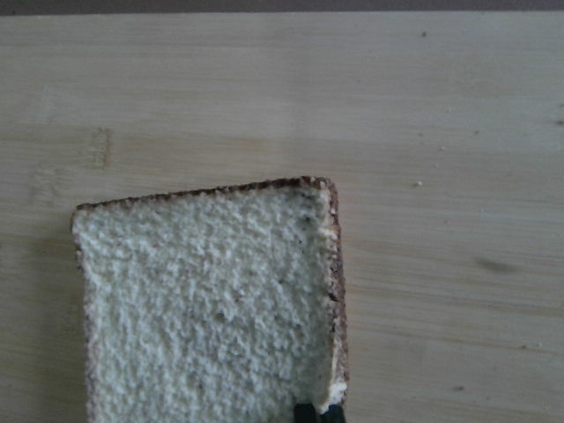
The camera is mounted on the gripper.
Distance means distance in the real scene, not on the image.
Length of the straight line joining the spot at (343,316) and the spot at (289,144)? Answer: 0.075 metres
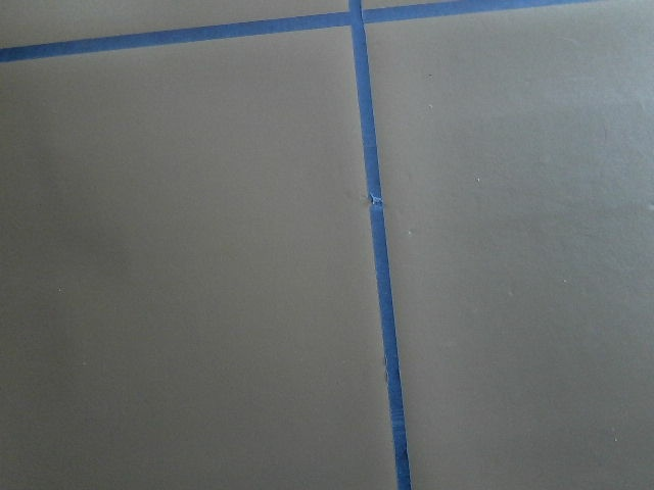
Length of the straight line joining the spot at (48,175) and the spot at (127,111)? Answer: 0.075 metres
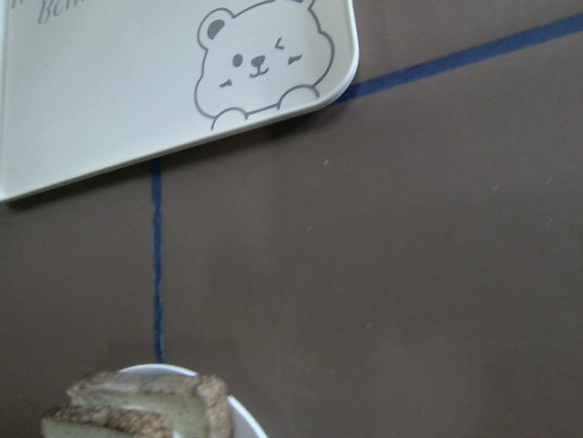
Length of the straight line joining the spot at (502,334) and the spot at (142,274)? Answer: 0.249 metres
